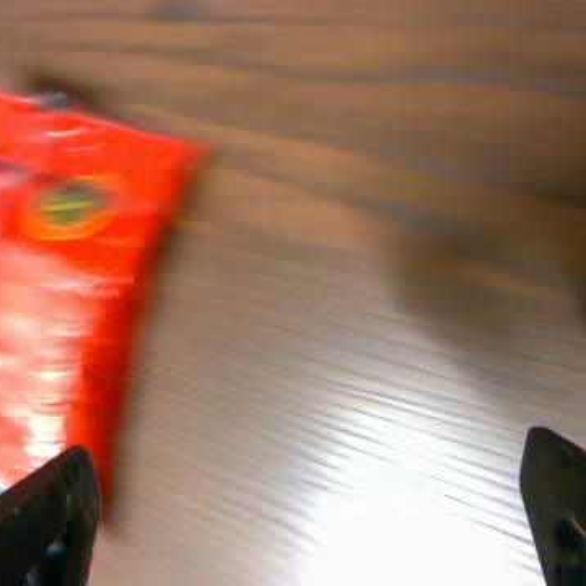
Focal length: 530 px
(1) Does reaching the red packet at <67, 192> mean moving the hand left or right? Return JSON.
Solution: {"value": "left"}
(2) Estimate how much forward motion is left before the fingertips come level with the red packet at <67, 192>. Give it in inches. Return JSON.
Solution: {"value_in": 4.1}
